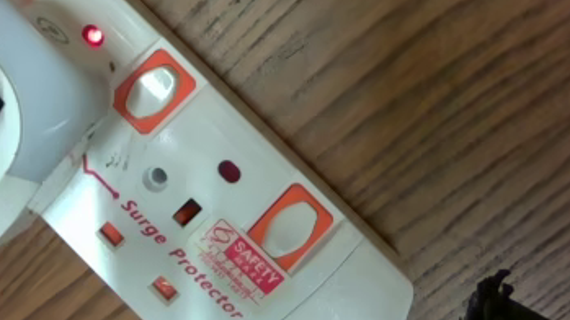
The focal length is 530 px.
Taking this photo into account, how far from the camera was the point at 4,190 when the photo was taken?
0.392 ft

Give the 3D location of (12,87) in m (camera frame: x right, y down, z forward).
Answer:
(-0.061, -0.016, 0.111)

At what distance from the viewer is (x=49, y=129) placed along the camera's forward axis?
0.384 feet

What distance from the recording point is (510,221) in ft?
0.564

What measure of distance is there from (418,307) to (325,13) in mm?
97

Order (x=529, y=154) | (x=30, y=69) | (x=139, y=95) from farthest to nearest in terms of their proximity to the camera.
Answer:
(x=529, y=154)
(x=139, y=95)
(x=30, y=69)

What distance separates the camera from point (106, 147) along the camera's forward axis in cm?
14.8

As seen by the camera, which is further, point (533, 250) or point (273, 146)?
point (533, 250)

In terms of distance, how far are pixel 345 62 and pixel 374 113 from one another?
0.018m

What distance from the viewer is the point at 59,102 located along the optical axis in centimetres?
11.7

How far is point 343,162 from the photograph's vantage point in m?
0.171

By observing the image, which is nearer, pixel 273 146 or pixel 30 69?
pixel 30 69

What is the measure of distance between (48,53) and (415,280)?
130 millimetres

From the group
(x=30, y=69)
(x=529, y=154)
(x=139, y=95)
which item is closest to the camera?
(x=30, y=69)

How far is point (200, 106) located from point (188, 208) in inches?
1.15

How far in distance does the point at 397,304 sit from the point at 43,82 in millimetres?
111

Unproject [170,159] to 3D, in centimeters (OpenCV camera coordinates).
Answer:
(-3.3, 0.0, 14.8)

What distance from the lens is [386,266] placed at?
156 millimetres

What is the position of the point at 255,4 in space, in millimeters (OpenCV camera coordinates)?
(-9, -49, 162)

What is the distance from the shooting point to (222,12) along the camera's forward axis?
16.3 cm

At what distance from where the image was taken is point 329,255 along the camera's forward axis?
15.3 cm

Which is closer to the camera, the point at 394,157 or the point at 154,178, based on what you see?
the point at 154,178

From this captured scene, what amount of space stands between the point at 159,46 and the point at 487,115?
0.324ft
